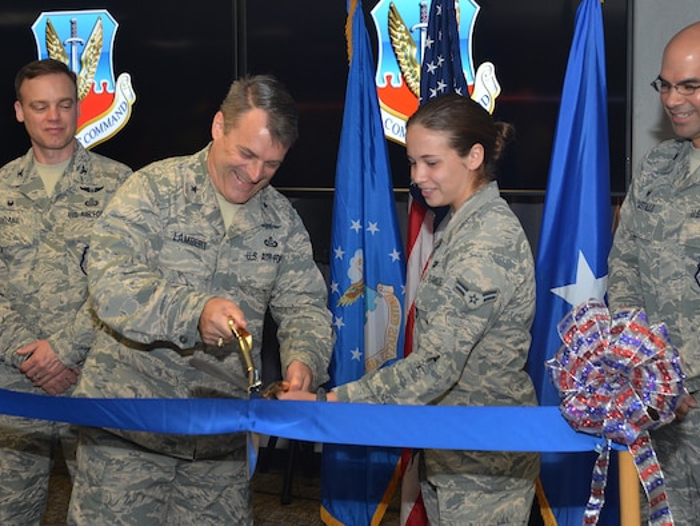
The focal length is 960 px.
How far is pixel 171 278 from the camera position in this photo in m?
2.46

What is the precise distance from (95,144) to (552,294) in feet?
8.16

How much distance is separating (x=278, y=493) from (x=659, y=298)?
2431 mm

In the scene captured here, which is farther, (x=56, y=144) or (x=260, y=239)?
(x=56, y=144)

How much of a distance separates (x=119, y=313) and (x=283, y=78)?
89.4 inches

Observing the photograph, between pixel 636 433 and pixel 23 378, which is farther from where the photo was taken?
pixel 23 378

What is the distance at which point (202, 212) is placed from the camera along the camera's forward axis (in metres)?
2.51

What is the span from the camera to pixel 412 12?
13.2 feet

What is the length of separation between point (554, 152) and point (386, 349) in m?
0.92

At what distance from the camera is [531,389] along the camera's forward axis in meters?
2.41

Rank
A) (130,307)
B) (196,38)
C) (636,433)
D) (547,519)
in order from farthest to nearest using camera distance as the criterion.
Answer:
(196,38) > (547,519) > (130,307) > (636,433)

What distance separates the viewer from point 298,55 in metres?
4.30

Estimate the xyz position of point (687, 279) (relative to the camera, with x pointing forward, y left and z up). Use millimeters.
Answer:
(2557, -898, -44)

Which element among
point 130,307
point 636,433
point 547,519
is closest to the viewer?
point 636,433

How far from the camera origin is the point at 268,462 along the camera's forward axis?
4790 millimetres

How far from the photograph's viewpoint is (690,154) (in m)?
2.70

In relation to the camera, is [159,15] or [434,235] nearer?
[434,235]

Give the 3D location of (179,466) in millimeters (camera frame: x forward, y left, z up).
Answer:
(2577, 455, -543)

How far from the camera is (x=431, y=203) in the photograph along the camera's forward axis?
96.3 inches

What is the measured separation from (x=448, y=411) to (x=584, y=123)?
5.34 feet

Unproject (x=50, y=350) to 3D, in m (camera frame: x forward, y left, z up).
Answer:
(3.13, 0.97, -0.28)

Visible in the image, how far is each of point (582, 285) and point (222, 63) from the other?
208cm

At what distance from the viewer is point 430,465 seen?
7.70ft
